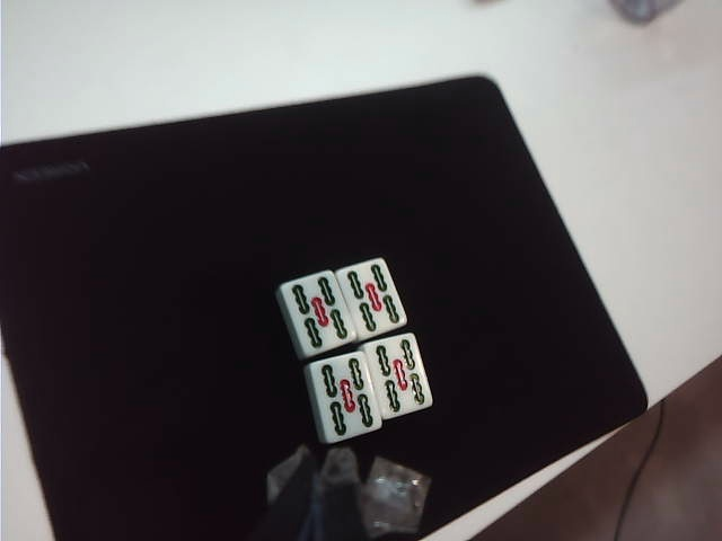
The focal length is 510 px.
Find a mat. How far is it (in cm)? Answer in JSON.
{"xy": [147, 338], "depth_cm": 27.7}
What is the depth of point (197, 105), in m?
0.333
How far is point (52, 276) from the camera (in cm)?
27.1
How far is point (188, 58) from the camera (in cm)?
34.2
